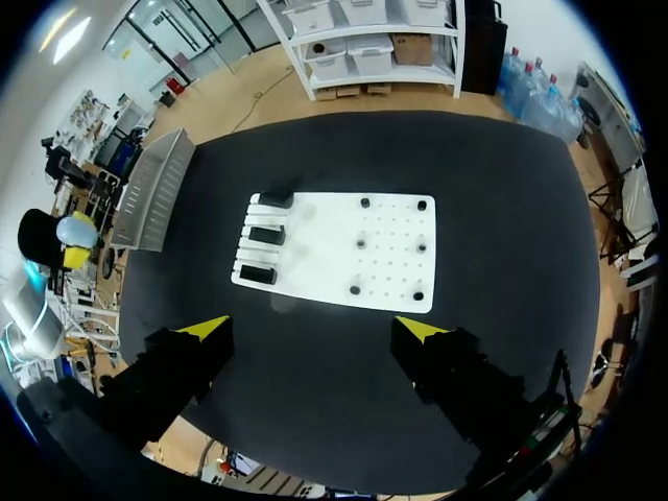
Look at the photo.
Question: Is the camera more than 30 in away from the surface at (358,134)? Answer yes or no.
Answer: no

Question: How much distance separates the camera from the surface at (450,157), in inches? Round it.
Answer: 11

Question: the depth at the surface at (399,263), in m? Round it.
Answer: 0.27

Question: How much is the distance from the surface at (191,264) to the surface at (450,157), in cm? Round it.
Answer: 50

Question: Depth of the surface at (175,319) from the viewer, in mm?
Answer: 360

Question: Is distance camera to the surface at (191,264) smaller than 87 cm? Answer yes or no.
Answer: yes

